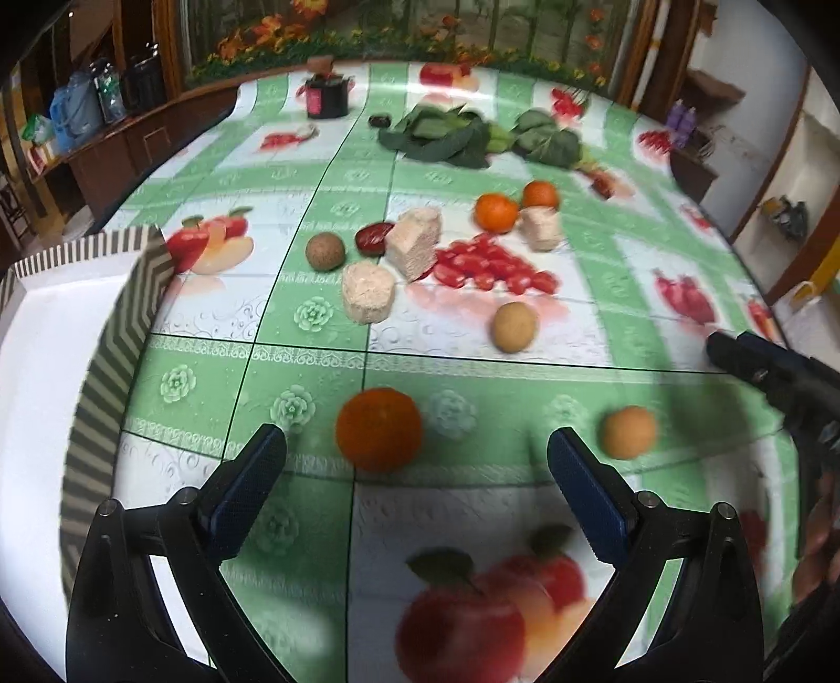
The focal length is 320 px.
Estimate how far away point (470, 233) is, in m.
0.211
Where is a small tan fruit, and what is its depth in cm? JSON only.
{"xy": [629, 432], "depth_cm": 11.8}
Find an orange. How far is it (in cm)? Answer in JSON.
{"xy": [379, 430], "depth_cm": 10.7}
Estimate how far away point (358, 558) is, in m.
0.100
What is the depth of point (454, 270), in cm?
18.8
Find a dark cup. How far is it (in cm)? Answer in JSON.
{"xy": [328, 97], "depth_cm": 31.3}
